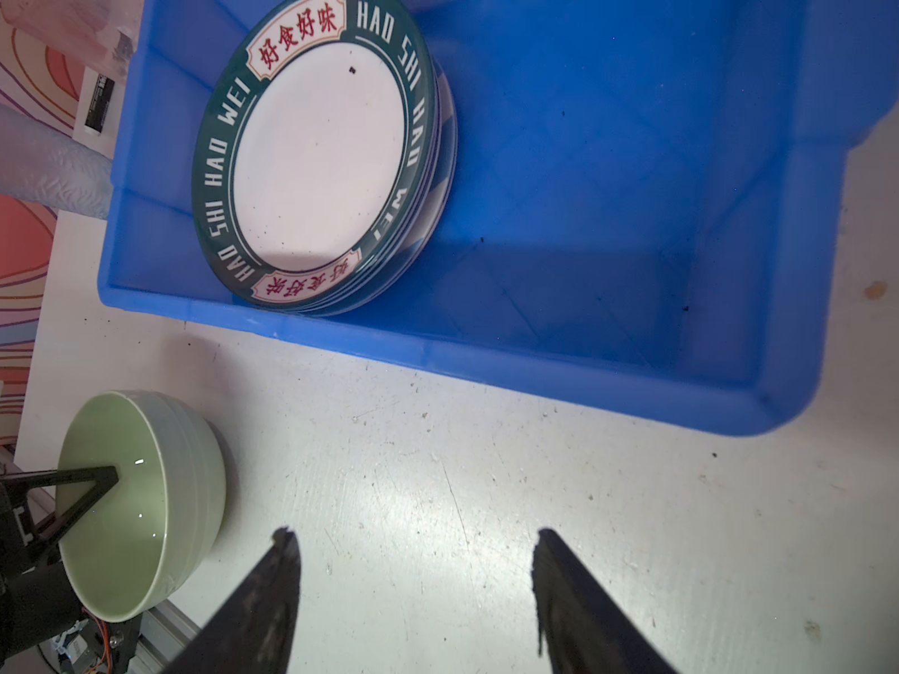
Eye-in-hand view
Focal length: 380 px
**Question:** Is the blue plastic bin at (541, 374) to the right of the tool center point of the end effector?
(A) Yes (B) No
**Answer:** A

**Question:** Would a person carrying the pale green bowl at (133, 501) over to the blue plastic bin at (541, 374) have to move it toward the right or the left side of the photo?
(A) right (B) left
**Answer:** A

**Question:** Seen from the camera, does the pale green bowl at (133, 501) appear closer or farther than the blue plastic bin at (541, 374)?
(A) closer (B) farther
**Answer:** B

